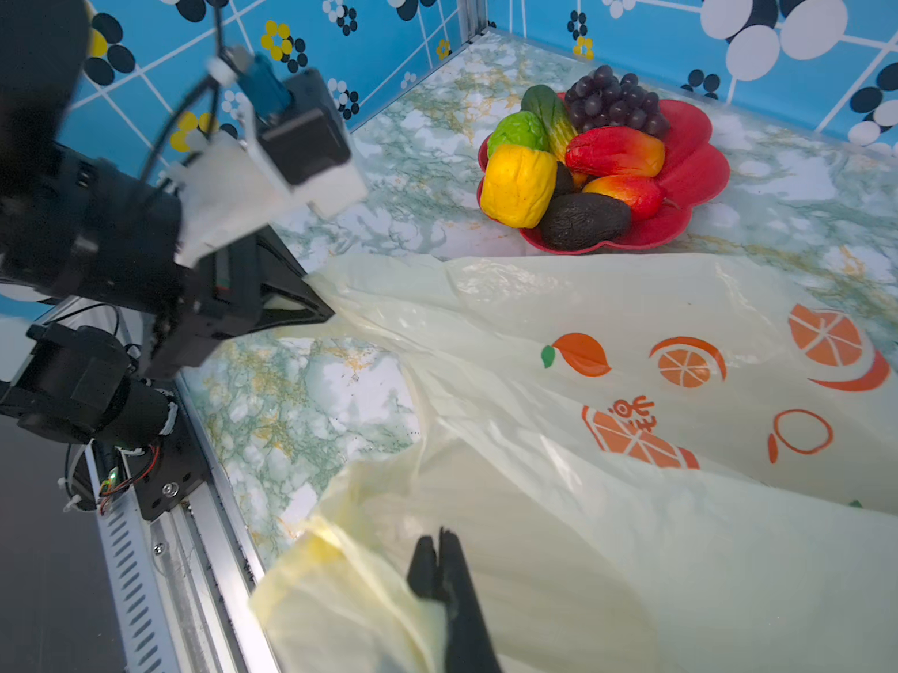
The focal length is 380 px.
hey, in this photo is the red flower-shaped plate at 695,171 on the left or right side of the yellow fruit at 518,185?
Right.

Quick check: is the yellow fruit at 518,185 too wide for fingers that open to 10 cm?
No.

